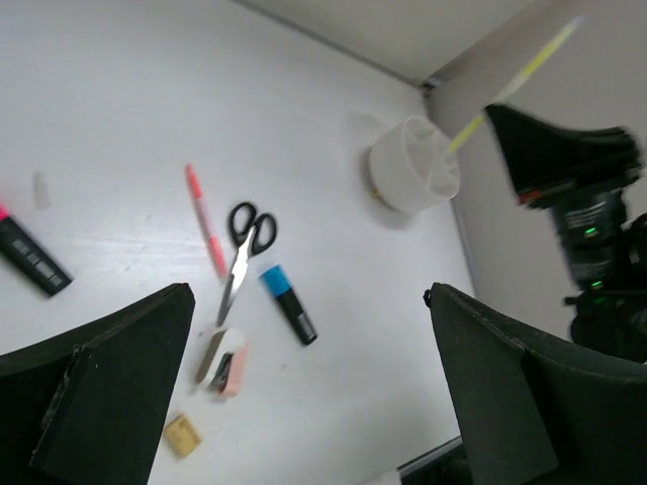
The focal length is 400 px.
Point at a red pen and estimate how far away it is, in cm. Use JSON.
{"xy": [196, 191], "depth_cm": 45.6}
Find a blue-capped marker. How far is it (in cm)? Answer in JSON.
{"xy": [275, 278], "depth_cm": 47.7}
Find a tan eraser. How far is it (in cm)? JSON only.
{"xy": [180, 433], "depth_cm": 36.2}
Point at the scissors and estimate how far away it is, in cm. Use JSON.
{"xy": [246, 237], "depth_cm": 47.6}
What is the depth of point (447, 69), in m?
0.909
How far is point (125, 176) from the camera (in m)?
0.411
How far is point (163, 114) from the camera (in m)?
0.460
